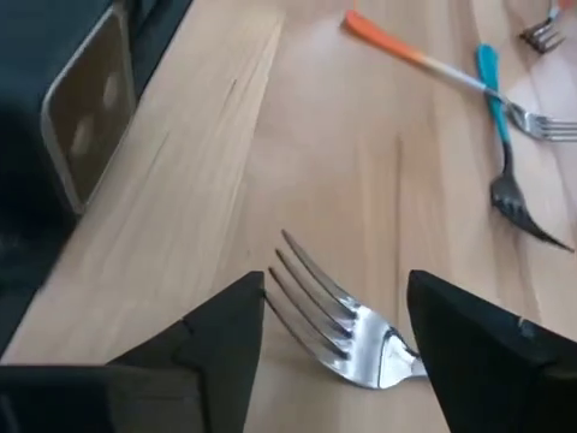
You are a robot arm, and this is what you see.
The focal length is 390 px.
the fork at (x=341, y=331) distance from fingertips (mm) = 28
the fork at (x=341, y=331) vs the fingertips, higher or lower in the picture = lower
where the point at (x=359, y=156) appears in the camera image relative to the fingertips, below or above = above
